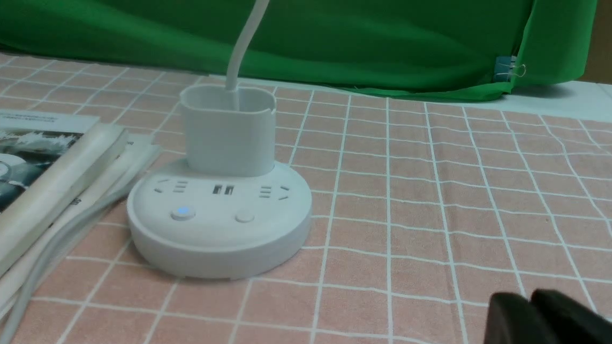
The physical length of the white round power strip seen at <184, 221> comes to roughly 12.7 cm.
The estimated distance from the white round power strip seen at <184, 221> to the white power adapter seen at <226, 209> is 3.0 cm.
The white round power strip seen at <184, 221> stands 3.5 cm high.
